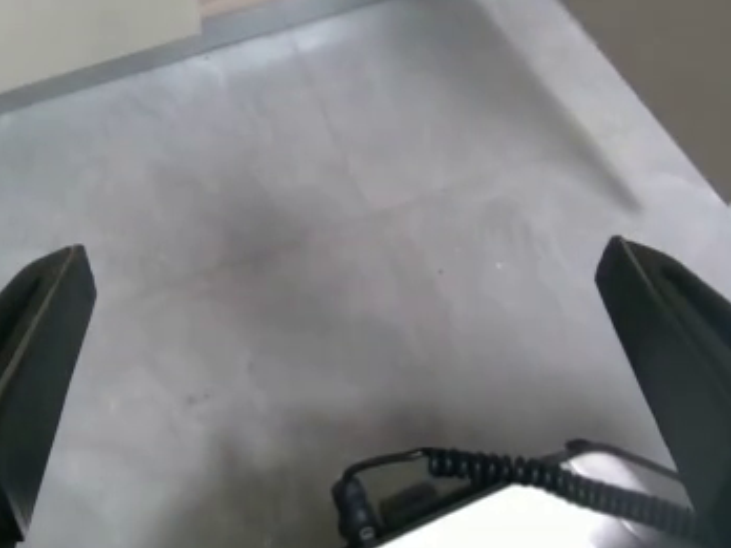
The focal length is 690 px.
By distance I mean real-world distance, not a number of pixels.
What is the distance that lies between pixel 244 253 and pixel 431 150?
0.249 meters

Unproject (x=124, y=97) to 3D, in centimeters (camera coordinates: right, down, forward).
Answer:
(-26.0, -19.1, 72.5)

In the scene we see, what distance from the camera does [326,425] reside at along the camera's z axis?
72.7 centimetres

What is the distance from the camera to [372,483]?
52.5 centimetres

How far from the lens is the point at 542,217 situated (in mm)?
849

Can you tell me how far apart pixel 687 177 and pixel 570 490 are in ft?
1.789

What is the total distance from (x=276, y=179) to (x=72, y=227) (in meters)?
0.223

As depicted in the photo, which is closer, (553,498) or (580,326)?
(553,498)

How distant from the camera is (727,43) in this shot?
25.34 inches

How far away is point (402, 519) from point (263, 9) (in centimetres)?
52.5

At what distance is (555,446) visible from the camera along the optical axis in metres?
0.766

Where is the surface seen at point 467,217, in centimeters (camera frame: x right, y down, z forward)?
(11.8, -6.6, 83.1)

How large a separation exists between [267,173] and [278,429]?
27.7 centimetres

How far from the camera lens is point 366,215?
79.6 centimetres

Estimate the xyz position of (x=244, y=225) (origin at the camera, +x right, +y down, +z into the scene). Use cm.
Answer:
(-13.4, -5.3, 74.9)

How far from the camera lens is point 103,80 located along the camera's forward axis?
717 mm

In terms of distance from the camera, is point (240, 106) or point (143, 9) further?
point (240, 106)

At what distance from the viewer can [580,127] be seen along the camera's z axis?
2.876 feet

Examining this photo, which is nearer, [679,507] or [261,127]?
[679,507]

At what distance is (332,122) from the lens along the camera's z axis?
0.778 m

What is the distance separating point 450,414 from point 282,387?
0.186 meters
